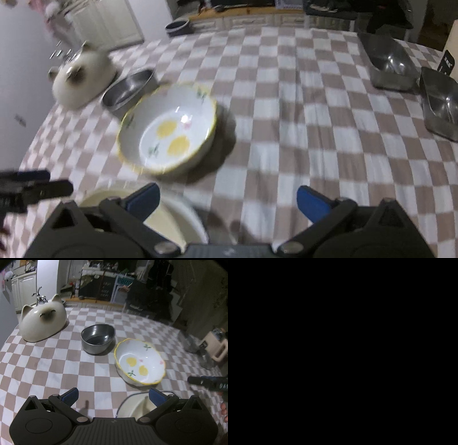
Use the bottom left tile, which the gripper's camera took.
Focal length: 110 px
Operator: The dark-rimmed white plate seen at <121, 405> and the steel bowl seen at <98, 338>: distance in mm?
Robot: 218
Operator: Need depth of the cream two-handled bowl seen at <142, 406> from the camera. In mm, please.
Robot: 174
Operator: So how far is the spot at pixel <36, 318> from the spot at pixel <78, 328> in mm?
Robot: 158
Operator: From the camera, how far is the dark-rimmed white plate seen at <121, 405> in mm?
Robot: 185
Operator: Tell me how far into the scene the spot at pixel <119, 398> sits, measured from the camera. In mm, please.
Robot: 238
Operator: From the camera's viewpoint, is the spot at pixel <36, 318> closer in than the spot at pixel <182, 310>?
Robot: Yes.
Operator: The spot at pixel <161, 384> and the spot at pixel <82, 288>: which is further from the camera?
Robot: spot at pixel <82, 288>
